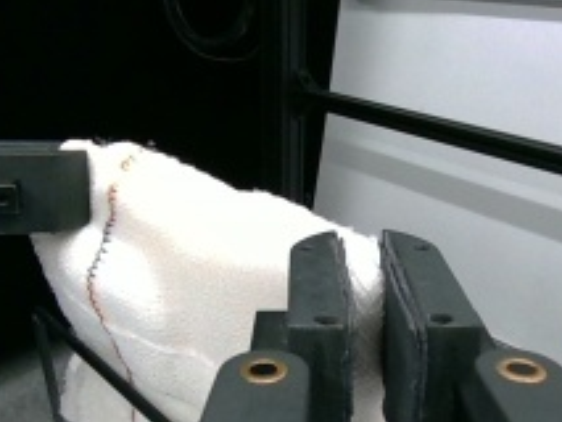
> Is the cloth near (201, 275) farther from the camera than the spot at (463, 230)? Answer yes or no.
No.
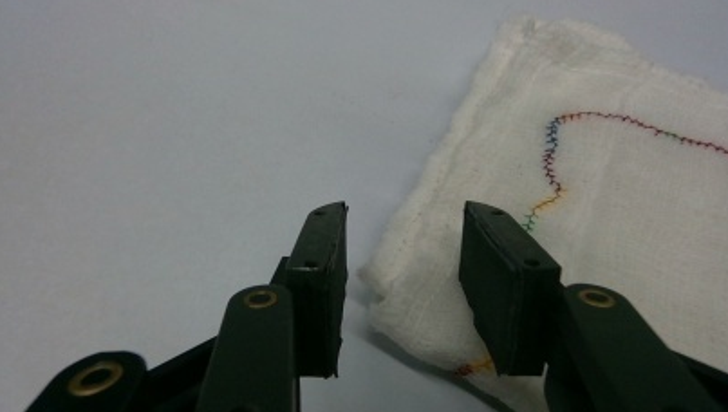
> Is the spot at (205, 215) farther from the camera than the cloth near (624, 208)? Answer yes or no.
Yes.
